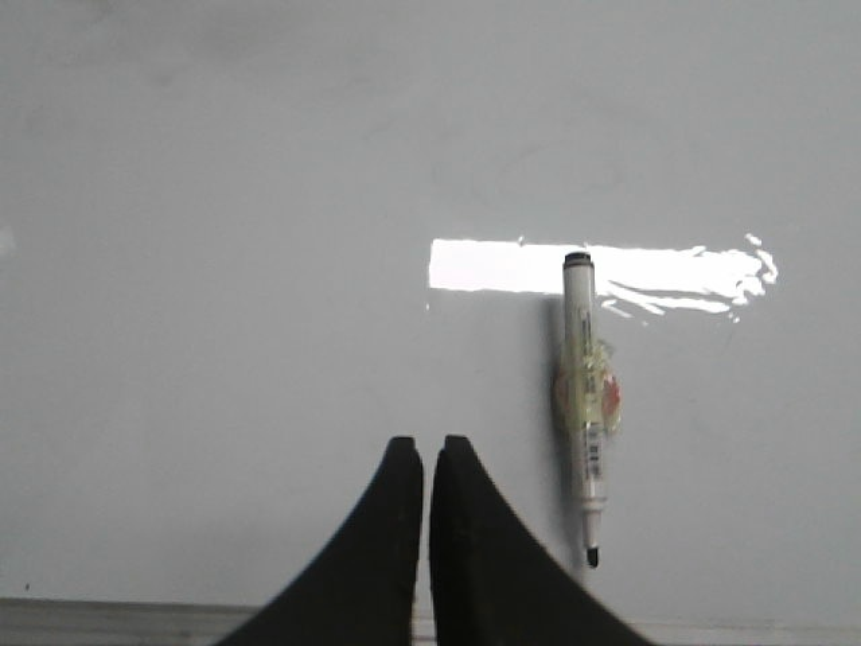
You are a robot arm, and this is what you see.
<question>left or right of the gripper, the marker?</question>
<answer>right</answer>
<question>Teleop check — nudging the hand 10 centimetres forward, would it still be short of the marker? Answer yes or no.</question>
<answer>yes</answer>
